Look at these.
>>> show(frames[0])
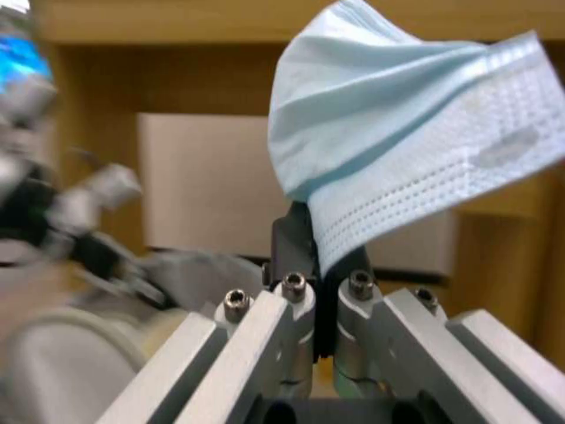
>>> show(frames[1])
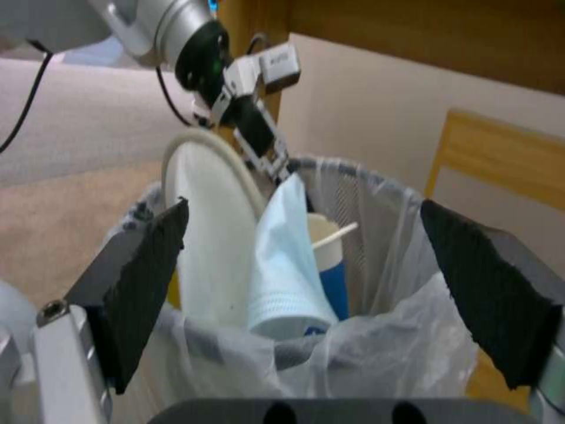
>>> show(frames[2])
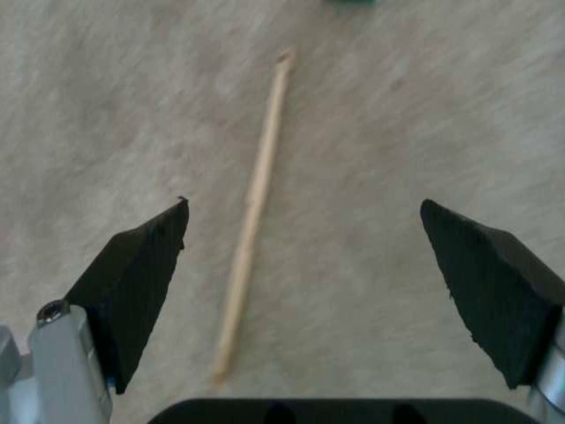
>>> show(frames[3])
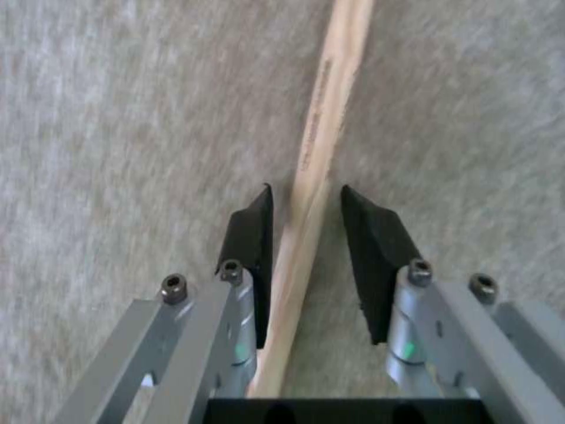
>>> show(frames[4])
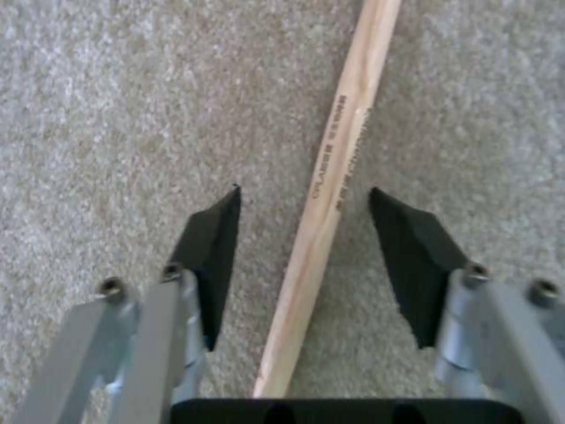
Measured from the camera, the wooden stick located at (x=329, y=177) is 0.1 m away.
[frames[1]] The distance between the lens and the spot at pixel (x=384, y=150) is 1.3 m.
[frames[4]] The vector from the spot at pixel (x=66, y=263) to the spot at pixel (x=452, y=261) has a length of 0.2 m.
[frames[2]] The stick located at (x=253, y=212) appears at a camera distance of 0.3 m.
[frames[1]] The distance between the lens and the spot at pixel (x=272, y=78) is 0.3 m.
